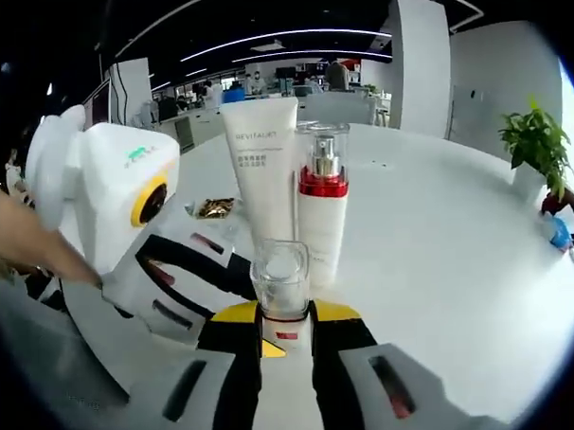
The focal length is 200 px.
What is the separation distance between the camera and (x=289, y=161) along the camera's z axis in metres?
0.147

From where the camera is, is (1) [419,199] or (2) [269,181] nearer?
(2) [269,181]

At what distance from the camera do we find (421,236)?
0.256m

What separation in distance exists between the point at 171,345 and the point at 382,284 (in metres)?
0.246

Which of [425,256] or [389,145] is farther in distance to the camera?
[389,145]

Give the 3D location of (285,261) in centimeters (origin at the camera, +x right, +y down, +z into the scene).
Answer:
(-0.1, 2.2, 9.2)

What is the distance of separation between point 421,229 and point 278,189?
252mm

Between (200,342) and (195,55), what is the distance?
225.73 inches

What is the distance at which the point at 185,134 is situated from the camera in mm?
3061

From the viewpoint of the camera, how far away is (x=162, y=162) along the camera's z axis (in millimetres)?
71

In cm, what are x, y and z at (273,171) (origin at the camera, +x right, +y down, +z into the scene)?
(-1.1, -3.3, 15.1)

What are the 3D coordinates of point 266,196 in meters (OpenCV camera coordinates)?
(-0.017, -0.015, 0.162)

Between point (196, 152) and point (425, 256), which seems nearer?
point (425, 256)

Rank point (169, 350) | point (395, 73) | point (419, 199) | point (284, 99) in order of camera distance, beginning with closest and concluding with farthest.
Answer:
point (284, 99)
point (169, 350)
point (419, 199)
point (395, 73)

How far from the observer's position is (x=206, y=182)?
1.482 feet

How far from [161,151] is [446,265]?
1.055 ft

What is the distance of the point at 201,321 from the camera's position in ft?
0.337

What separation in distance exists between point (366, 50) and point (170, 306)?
6.025 m

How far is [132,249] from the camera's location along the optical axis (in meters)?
0.091

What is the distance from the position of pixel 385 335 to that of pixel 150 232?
0.219m

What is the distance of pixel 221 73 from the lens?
420.9cm

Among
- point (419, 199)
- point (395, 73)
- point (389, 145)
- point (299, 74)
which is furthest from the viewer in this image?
point (299, 74)

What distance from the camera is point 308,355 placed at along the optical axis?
14.9 cm
